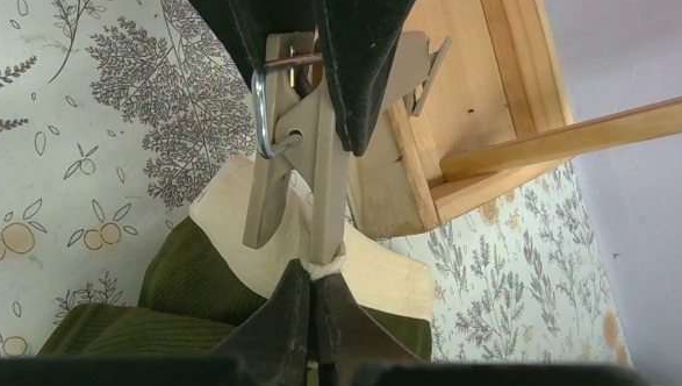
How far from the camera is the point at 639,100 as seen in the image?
20.69 inches

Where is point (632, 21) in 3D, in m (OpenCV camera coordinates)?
(0.281, -0.165, 0.503)

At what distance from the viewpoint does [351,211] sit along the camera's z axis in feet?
1.058

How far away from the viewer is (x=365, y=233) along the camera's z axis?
31.9 cm

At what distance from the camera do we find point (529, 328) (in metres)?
0.448

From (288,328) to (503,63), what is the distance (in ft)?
1.393

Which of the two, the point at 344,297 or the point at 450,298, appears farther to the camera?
the point at 450,298

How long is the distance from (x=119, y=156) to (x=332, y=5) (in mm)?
175

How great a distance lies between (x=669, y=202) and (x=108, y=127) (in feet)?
1.811

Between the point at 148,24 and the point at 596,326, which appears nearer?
the point at 148,24

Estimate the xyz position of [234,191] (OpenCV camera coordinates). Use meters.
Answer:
(-0.041, -0.001, 0.190)

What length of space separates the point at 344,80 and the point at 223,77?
0.613ft

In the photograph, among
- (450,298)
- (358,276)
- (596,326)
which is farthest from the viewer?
(596,326)

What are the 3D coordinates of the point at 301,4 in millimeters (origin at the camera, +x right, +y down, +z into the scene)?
(-9, -43, 117)

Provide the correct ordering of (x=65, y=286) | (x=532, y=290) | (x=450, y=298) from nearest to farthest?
(x=65, y=286) < (x=450, y=298) < (x=532, y=290)

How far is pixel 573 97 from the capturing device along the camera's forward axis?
0.564 meters

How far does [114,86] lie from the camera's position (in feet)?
0.766

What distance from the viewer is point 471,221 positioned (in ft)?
1.349

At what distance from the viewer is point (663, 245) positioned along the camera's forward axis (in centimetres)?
56.1

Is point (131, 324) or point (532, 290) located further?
point (532, 290)

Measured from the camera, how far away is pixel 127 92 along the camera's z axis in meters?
0.237

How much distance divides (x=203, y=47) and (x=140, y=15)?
0.116ft

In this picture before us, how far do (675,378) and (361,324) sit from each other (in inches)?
26.55
